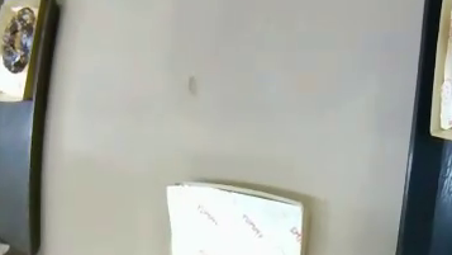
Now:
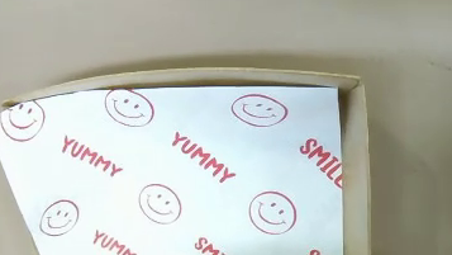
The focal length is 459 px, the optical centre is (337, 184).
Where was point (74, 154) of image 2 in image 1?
[201, 212]
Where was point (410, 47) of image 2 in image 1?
[336, 196]
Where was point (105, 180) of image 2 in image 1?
[211, 227]
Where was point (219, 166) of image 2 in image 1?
[258, 231]
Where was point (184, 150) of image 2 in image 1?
[246, 221]
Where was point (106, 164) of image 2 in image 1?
[213, 220]
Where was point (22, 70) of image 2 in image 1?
[183, 170]
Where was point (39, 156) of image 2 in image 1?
[185, 209]
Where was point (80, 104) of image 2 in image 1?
[206, 192]
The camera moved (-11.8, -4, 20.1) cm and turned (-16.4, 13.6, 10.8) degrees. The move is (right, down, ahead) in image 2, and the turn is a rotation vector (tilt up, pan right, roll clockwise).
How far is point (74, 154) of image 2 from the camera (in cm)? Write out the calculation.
In image 1: (201, 212)
Lens distortion: too large to triangulate
Depth ≈ 14.5 cm
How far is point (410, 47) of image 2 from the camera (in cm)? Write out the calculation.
In image 1: (336, 196)
Lens distortion: too large to triangulate
Depth ≈ 14.3 cm
